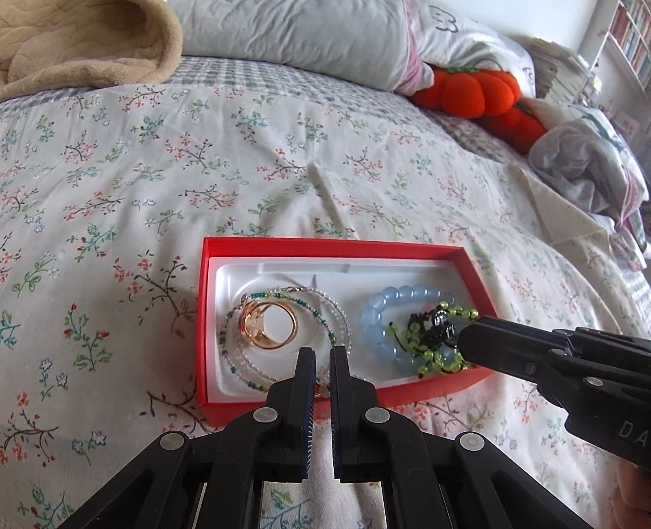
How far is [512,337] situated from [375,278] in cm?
9.8

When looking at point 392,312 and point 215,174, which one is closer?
point 392,312

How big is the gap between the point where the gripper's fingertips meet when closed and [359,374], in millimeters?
33

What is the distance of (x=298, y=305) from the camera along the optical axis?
0.172 meters

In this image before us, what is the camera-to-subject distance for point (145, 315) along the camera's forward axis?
16.5 centimetres

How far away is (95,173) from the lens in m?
0.241

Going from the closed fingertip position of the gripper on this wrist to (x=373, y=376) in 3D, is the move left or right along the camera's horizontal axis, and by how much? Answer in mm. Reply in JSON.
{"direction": "right", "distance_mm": 25}

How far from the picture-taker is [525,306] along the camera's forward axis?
28.2 cm

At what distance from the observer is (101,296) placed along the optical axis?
6.33 inches

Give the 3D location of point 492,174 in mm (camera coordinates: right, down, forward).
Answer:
(306, -183, 472)

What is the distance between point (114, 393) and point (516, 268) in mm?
412

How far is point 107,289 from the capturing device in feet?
0.543

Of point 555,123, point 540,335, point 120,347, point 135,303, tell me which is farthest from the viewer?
point 555,123

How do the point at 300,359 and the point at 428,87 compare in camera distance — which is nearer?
the point at 300,359

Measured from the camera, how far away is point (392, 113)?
1.536ft

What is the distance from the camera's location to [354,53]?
1.709 ft

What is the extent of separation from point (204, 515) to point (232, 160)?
34.4 cm

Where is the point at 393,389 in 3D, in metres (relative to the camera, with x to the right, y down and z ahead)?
(0.032, 0.055, 0.133)

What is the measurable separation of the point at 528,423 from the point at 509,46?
114.3 cm

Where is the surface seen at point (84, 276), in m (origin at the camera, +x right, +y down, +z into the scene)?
(-0.173, 0.002, 0.163)

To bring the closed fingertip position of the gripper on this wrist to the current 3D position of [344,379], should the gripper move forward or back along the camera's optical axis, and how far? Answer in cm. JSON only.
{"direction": "back", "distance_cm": 3.5}

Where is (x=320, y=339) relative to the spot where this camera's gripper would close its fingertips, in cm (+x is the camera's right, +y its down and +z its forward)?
(-0.3, 0.1, 3.0)

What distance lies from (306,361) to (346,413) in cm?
3.2

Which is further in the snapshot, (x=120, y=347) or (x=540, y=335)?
(x=120, y=347)

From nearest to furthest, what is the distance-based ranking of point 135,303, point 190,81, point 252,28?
point 135,303
point 190,81
point 252,28

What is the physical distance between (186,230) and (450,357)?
20.7 cm

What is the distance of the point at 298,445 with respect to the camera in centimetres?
6.9
